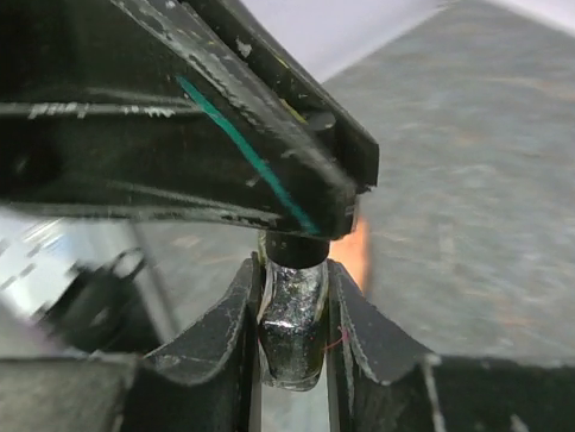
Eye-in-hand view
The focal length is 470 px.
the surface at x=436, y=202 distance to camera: 56 cm
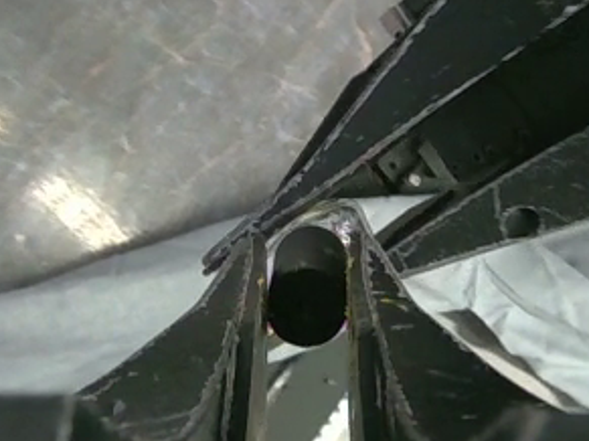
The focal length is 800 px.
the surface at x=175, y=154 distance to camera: 51 cm
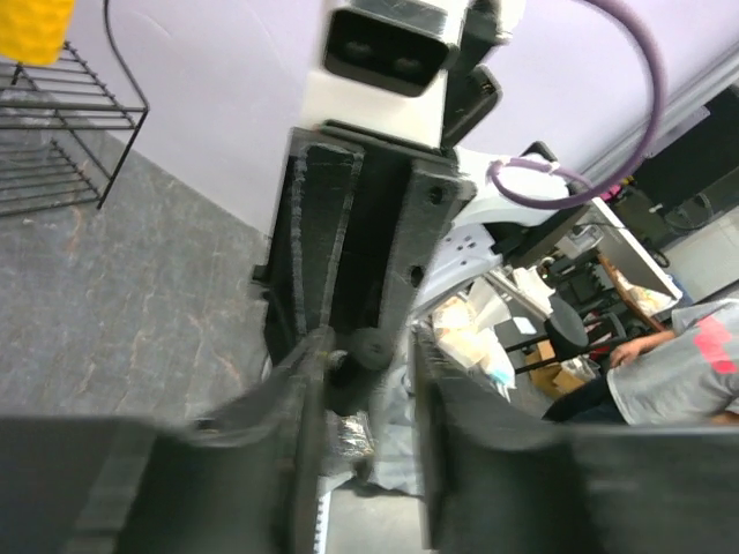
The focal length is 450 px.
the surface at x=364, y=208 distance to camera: 19 cm
